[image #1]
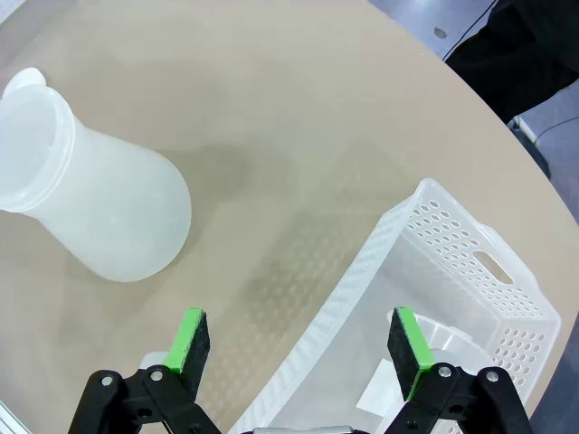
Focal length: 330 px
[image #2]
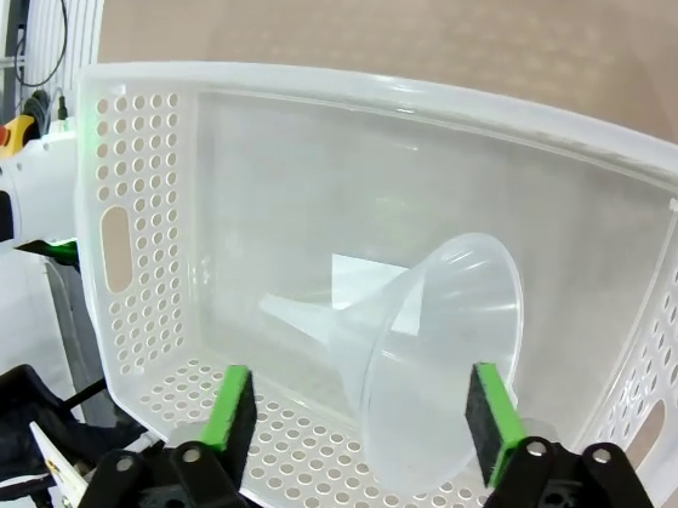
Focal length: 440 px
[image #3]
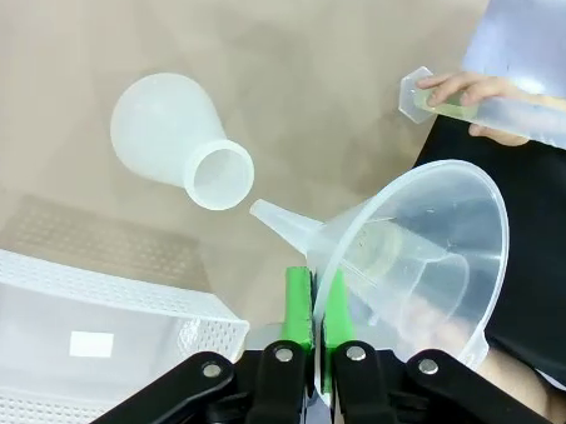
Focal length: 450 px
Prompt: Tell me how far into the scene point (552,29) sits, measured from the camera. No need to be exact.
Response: Depth: 75 in.

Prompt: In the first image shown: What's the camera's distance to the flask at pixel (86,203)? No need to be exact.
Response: The depth is 5 in.

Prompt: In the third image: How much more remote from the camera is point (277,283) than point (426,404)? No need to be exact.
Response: By about 19 in.

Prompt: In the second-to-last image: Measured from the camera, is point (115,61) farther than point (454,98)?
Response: Yes

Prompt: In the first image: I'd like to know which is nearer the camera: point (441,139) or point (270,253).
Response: Point (270,253), it seems.

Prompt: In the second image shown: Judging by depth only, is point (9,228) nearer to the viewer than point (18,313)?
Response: Yes

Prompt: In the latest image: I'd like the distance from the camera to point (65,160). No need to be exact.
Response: Close to 16 in.

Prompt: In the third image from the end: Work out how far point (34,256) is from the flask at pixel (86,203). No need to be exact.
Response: Roughly 7 in in a straight line.

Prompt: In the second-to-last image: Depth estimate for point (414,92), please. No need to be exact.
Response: Depth: 4 in.

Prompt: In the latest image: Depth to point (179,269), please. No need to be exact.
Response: Roughly 20 in from the viewpoint.

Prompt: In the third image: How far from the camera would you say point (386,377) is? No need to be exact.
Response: Looks like 4 in.

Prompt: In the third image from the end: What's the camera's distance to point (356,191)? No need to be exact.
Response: 11 in.

